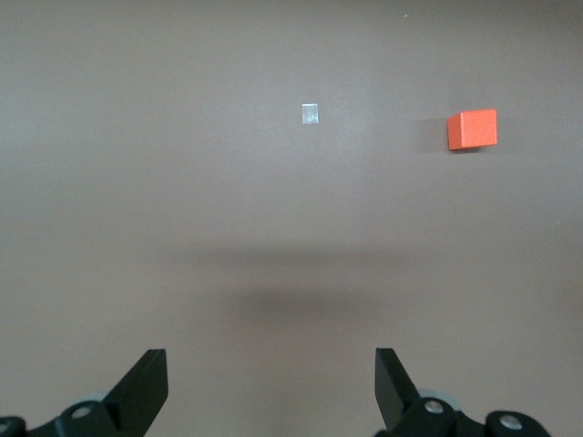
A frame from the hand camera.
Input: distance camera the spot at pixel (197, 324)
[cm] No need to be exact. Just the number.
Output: 59
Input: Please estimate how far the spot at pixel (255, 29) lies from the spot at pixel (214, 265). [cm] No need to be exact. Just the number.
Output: 37
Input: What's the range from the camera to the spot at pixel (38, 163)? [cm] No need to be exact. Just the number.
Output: 57
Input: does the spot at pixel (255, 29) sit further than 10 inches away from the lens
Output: yes
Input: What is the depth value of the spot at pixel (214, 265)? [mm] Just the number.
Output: 575
